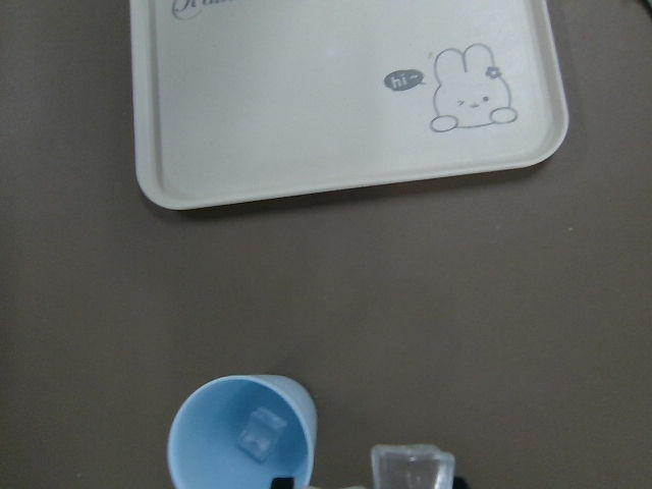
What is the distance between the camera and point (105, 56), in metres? 0.379 metres.
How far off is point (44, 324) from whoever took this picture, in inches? 13.8 inches.
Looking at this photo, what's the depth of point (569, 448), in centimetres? 29.6 centimetres.
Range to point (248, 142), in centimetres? 35.2 centimetres.
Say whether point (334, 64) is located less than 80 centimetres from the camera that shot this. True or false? True.
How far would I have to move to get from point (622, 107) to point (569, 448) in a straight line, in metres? 0.231 metres.
